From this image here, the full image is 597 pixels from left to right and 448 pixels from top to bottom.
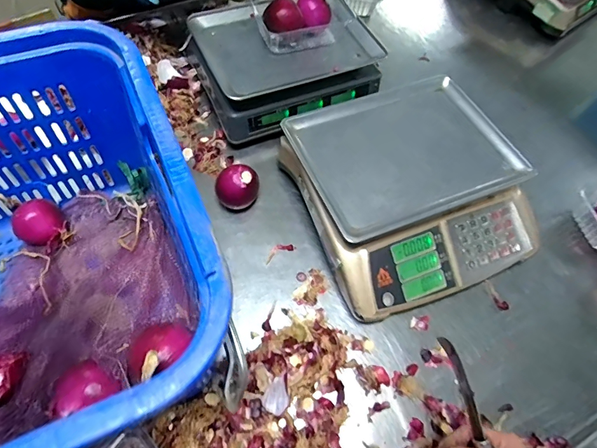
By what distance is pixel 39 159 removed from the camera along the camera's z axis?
21.32 inches

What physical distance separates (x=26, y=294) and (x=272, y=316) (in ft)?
1.204

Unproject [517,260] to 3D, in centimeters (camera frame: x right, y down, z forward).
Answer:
(35.4, 6.0, 67.0)

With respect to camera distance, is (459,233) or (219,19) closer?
(459,233)

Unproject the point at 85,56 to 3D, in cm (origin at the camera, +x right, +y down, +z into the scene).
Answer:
(-25.2, -19.8, 44.5)

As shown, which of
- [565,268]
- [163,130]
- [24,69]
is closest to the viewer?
[163,130]

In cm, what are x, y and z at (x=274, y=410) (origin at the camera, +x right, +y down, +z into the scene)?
(-3.1, 24.0, 50.3)

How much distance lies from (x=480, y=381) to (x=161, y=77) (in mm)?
745

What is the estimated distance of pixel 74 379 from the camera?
44.9 cm

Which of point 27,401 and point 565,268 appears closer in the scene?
point 27,401

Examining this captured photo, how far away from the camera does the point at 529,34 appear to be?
1013 mm

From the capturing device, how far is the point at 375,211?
58.7cm

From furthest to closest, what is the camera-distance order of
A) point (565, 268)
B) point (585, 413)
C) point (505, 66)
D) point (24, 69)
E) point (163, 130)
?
point (505, 66), point (565, 268), point (585, 413), point (24, 69), point (163, 130)

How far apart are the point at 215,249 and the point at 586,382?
1.967ft

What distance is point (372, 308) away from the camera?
0.581m

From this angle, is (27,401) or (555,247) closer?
(27,401)

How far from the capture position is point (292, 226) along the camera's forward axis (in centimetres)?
67.4

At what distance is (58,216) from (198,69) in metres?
0.381

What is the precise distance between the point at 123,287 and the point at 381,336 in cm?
38.9

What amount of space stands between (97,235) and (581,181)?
0.945m

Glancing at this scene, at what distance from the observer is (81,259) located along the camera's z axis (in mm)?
585

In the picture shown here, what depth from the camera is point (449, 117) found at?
2.272 ft

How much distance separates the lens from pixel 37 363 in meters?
0.492
